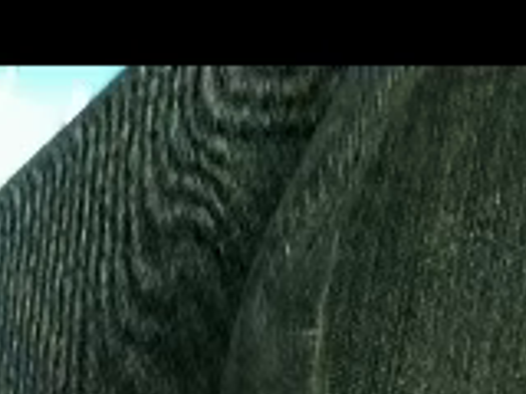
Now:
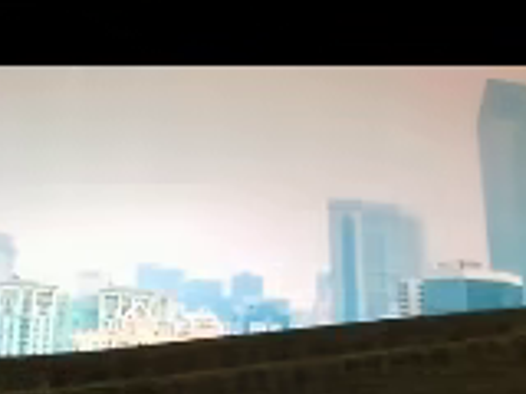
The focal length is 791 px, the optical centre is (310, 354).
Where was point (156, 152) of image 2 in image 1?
out of view
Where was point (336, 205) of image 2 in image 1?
out of view
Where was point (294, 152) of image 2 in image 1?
out of view
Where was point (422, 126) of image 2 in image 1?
out of view
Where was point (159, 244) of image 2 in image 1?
out of view
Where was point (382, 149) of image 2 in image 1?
out of view
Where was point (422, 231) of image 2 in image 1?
out of view
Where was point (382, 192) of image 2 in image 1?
out of view
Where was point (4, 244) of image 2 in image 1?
out of view
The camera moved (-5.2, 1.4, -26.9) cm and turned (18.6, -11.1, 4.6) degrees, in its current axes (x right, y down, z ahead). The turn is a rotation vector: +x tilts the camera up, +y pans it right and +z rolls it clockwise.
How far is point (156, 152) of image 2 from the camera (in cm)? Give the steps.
Match in image 1: out of view, so can't triangulate
Estimated depth ≈ 49.3 cm
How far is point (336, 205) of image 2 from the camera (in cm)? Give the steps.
Match in image 1: out of view, so can't triangulate
Estimated depth ≈ 50.3 cm
